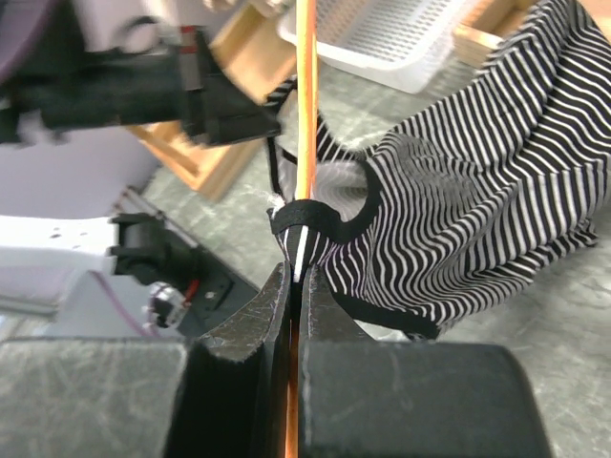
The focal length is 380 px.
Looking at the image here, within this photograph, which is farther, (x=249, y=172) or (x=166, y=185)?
(x=166, y=185)

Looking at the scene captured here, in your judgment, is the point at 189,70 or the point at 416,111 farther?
the point at 416,111

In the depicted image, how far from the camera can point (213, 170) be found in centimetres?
61.8

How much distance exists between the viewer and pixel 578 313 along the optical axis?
1.195 feet

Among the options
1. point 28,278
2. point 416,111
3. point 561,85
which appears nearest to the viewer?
point 561,85

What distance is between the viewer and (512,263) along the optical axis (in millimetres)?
365

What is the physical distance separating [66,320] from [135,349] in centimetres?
85.6

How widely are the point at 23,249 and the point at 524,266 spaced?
1.791ft

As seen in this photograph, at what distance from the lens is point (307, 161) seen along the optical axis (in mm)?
167

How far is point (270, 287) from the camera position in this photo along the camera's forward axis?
0.379ft

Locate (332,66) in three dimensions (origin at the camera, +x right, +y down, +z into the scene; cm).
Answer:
(3.4, -27.7, 64.2)

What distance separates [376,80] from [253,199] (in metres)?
0.270

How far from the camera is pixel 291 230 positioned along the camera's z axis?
0.151m

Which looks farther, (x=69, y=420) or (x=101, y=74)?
(x=101, y=74)

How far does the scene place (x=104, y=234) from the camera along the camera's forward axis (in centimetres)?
48.5

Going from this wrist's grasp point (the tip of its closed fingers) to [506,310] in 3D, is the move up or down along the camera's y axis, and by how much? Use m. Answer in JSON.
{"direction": "down", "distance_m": 0.070}

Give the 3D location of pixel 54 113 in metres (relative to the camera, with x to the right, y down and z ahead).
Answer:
(-0.196, -0.087, 0.282)

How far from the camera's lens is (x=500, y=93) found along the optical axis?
41.5 centimetres

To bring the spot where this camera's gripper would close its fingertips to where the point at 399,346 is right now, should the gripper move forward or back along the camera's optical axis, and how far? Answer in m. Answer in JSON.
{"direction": "back", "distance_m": 0.116}

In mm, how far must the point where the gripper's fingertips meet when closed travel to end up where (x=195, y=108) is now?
221

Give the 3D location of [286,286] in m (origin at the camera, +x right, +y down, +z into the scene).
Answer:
(-0.008, 0.018, 0.116)

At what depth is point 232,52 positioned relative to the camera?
2.527ft

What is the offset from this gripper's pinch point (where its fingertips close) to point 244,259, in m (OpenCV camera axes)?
(-0.100, 0.031, 0.433)

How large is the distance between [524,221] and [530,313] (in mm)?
98

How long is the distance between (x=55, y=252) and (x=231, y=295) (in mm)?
232

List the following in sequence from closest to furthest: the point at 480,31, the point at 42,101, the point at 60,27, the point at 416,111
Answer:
the point at 60,27
the point at 42,101
the point at 480,31
the point at 416,111
